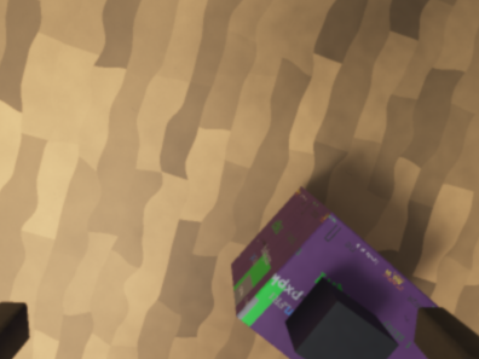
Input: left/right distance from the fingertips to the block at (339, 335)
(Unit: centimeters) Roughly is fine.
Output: Right by 5 centimeters.
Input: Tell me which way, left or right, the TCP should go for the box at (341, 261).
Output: Right.
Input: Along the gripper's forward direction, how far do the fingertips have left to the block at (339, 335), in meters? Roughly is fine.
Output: Roughly 0.09 meters.
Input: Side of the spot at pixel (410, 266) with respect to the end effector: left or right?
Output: Right.
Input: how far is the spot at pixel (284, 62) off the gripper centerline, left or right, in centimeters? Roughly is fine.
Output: Right by 4 centimeters.
